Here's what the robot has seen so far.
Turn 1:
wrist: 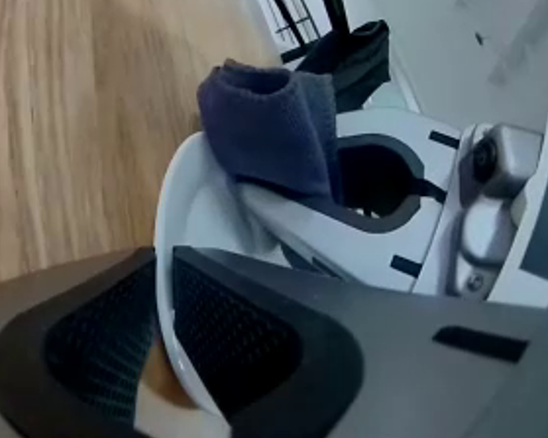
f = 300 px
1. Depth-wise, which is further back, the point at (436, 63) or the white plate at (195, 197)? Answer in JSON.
{"result": "point at (436, 63)"}
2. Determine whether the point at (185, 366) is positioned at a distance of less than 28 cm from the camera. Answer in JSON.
{"result": true}
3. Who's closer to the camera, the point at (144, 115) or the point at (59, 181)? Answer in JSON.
{"result": "point at (59, 181)"}
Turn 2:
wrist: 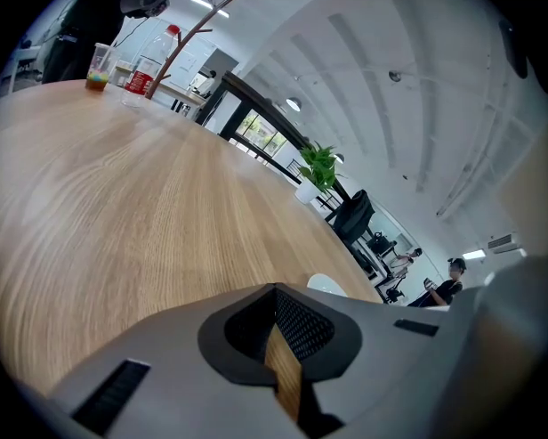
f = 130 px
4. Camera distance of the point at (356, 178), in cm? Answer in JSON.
{"result_cm": 468.9}
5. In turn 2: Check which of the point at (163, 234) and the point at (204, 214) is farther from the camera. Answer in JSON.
{"result": "point at (204, 214)"}
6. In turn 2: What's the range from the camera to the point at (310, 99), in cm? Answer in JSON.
{"result_cm": 380.0}
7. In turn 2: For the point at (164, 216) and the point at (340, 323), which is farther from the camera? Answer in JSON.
{"result": "point at (164, 216)"}
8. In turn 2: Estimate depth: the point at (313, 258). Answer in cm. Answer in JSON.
{"result_cm": 26.9}
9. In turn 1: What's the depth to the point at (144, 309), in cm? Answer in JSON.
{"result_cm": 10.3}
